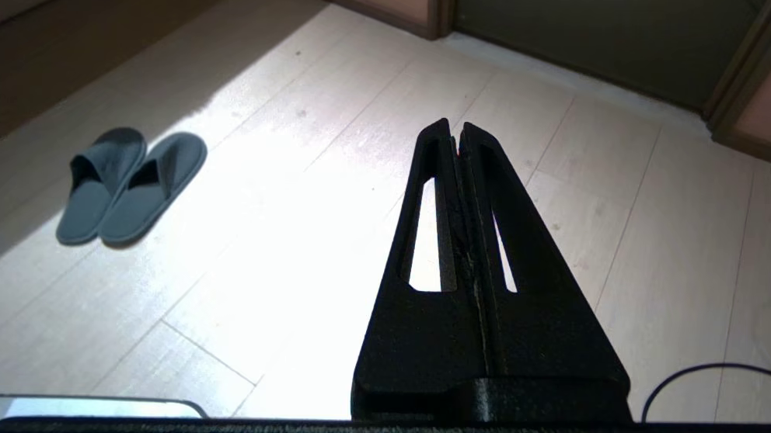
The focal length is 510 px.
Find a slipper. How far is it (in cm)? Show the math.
Position in the image: (102, 166)
Opposite edges: (58, 239), (126, 128)
Apparent size = √((126 − 58)² + (239 − 128)²) = 130 px
Real size ≈ 25.9 cm
Depth = focal length × real size / apparent size = 510 × 25.9 / 130 = 101.6 cm
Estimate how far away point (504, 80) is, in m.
1.22
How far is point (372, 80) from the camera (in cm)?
120.9
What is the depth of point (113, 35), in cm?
128.3
